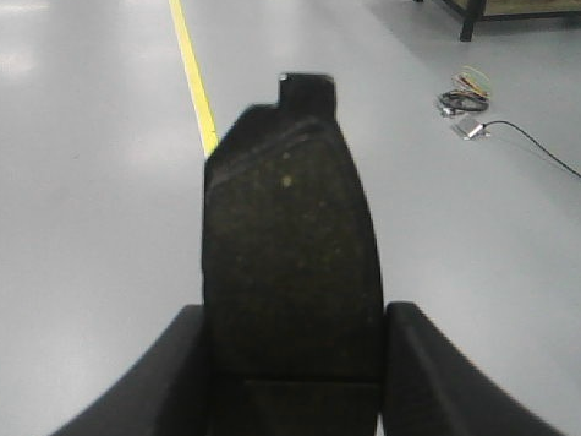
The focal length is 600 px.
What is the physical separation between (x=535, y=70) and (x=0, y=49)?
7.852 feet

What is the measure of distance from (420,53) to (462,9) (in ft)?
1.283

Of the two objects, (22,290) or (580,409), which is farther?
(22,290)

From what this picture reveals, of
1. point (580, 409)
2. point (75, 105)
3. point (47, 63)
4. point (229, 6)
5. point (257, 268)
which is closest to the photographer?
point (257, 268)

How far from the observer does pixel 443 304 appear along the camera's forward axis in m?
1.512

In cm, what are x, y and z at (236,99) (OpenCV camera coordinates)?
(-21.4, -46.7, 237.0)

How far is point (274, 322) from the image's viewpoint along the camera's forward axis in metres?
0.116

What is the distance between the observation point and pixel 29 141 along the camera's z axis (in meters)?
2.077

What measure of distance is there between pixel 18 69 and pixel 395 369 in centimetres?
276.8

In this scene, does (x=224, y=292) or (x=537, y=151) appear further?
(x=537, y=151)

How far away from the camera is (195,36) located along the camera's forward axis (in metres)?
2.886

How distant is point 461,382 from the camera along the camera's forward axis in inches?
3.62

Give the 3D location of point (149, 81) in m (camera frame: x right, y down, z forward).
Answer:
(-0.580, -0.562, 2.477)

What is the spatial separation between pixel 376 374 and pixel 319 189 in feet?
0.125

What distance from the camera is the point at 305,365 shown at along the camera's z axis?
118 millimetres

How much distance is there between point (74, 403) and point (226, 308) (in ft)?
4.161

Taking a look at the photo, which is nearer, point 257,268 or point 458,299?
point 257,268

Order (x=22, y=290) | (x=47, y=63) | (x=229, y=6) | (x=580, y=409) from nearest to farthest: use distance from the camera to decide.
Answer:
(x=580, y=409) < (x=22, y=290) < (x=47, y=63) < (x=229, y=6)

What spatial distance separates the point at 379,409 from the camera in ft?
0.400

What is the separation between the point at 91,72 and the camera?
2519 millimetres

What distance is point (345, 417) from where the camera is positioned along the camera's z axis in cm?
12.2

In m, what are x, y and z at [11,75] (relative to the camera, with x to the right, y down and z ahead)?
(-1.142, -0.586, 2.483)

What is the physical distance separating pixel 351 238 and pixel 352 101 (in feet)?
7.700
